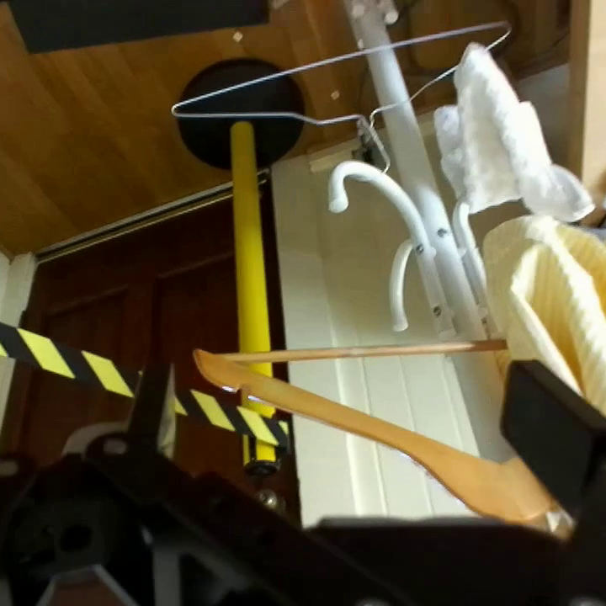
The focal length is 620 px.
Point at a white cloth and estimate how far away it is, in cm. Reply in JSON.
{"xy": [501, 169], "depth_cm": 65.6}
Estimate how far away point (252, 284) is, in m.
1.352
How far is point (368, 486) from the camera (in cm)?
121.0
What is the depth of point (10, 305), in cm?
200.9
